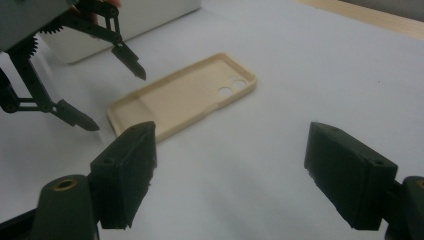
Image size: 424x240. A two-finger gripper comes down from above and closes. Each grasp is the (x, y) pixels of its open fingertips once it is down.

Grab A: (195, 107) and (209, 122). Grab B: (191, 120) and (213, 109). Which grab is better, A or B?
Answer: A

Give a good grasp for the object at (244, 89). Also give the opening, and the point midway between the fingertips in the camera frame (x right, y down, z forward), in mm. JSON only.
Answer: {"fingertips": [[189, 101], [221, 126]], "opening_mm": 53, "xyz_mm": [-8, -7, 238]}

